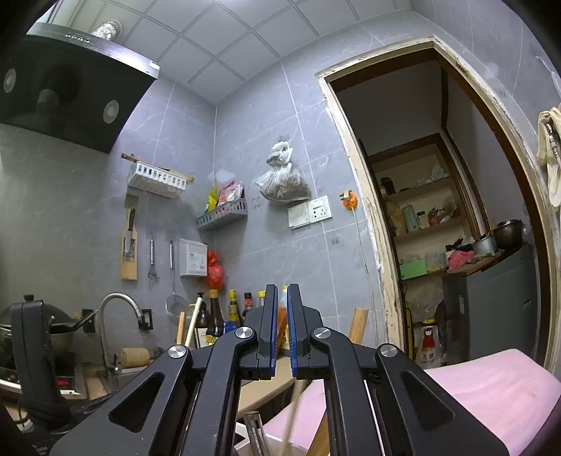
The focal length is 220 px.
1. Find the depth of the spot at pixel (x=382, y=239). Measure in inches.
25.9 in
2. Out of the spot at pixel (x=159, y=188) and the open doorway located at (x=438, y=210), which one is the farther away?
The open doorway located at (x=438, y=210)
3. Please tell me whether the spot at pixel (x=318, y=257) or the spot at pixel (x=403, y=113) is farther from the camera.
The spot at pixel (x=403, y=113)
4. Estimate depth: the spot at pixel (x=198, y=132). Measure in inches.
46.1 in
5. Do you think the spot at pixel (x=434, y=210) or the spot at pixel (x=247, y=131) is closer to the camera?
The spot at pixel (x=247, y=131)
